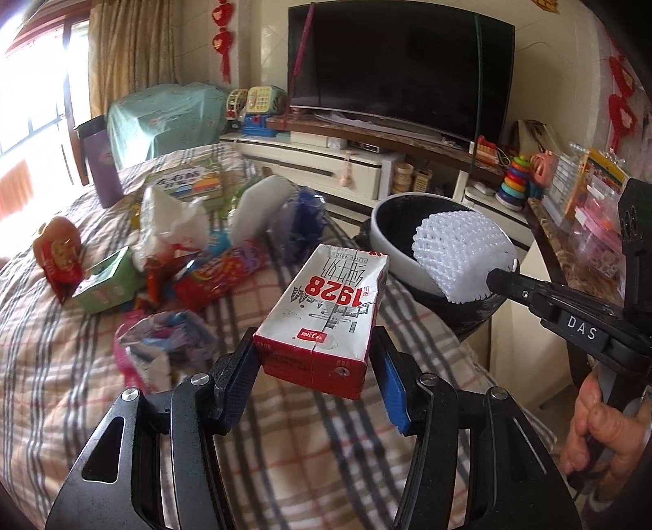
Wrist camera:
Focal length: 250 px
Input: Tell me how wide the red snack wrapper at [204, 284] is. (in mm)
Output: 32 millimetres, roughly.
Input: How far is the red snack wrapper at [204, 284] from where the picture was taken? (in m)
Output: It's about 0.204 metres away.
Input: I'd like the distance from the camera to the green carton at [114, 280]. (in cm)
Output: The camera is 17.5 centimetres from the green carton at [114, 280].
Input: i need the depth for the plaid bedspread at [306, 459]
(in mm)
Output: Maybe 127 millimetres.
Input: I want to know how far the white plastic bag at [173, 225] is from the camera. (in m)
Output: About 0.184 metres.
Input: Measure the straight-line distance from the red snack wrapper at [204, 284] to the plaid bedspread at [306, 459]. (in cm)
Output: Best guess: 16.0 centimetres.
